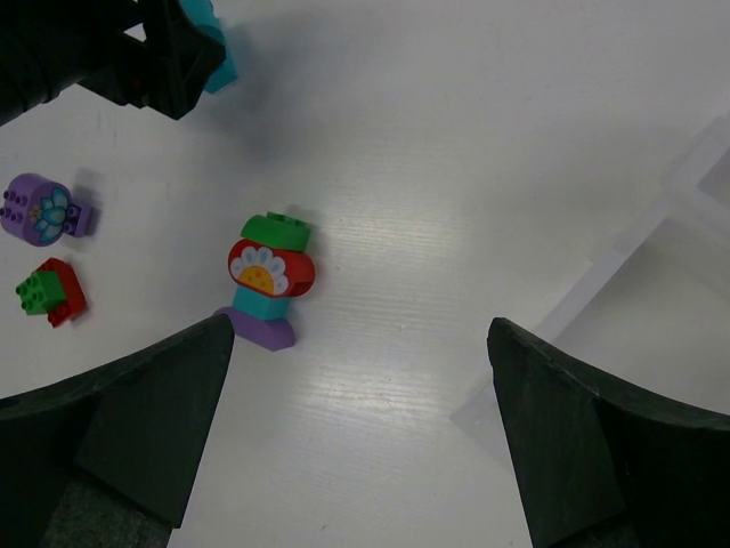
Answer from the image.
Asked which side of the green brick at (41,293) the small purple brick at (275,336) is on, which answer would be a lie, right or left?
left
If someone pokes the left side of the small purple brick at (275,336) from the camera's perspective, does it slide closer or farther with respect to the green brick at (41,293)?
farther
